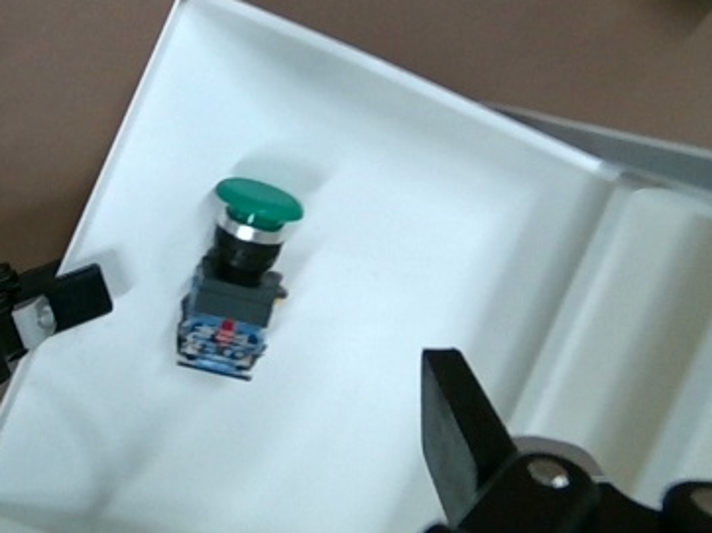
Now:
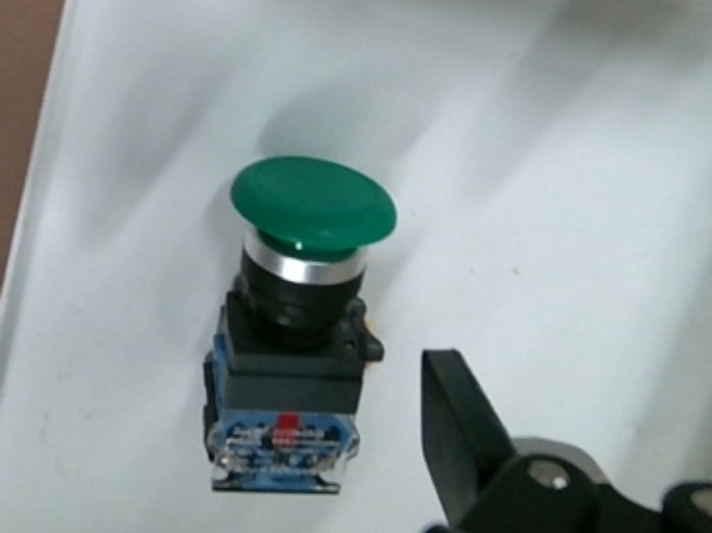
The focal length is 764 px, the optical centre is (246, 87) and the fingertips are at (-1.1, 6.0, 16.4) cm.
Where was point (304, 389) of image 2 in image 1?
[239, 307]
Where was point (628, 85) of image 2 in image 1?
[449, 169]
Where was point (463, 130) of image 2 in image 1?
[352, 183]
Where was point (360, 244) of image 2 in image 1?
[283, 221]
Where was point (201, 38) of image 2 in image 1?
[212, 104]
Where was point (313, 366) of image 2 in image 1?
[246, 293]
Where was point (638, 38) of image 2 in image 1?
[459, 147]
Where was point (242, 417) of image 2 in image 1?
[202, 319]
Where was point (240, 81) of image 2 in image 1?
[230, 131]
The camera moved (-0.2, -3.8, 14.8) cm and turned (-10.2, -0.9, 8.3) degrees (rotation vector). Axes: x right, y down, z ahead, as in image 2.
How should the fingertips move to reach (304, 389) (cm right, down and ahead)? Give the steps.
Same point in image 1: (239, 307)
Lens distortion: small
Without the rotation = (239, 307) rotated by (10.2, 0.9, -8.3) degrees = (272, 164)
Shift in y = 164 - 389 = -225 px
Pixels from centre = 164 - 87 = 77 px
Depth = (focal length × move down - pixels from centre × move ahead) / shift = (764 × (-3.8) - 77 × 14.8) / (-225) = (-2903.2 - 1139.6) / (-225) = -4042.8 / (-225) = 18.0 cm
Right of the camera = (x - centre x) × depth / focal length = (304 - 246) × 18.0 / 764 = 1.4 cm
Down from the camera = (y - centre y) × depth / focal length = (389 - 87) × 18.0 / 764 = 7.1 cm
Offset = (right, down, depth) - fingertips = (1.4, 7.1, 18.0) - (-1.1, 6.0, 16.4) = (2.5, 1.1, 1.6) cm
Between the fingers? maybe
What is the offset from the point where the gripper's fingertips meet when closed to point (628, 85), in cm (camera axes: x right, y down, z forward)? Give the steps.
Same point in image 1: (449, 169)
Lens distortion: small
Without the rotation = (449, 169) rotated by (10.2, 0.9, -8.3) degrees = (462, 2)
Shift in x = 462 - 628 = -166 px
Pixels from centre = 462 - 246 = 216 px
Depth = (focal length × move right - pixels from centre × move ahead) / shift = (764 × (-0.2) - 216 × 14.8) / (-166) = (-152.8 - 3196.8) / (-166) = -3349.6 / (-166) = 20.2 cm
Right of the camera = (x - centre x) × depth / focal length = (628 - 246) × 20.2 / 764 = 10.1 cm
Down from the camera = (y - centre y) × depth / focal length = (85 - 87) × 20.2 / 764 = -0.1 cm
Offset = (right, down, depth) - fingertips = (10.1, -0.1, 20.2) - (-1.1, 6.0, 16.4) = (11.2, -6.1, 3.8) cm
Between the fingers? no
